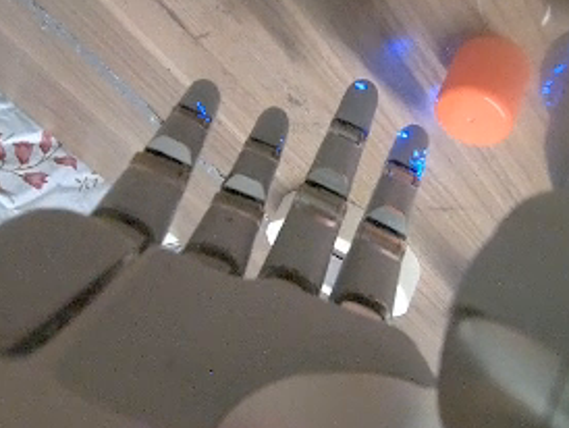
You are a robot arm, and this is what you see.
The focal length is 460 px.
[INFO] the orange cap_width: 2.4 cm
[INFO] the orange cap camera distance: 14.9 cm
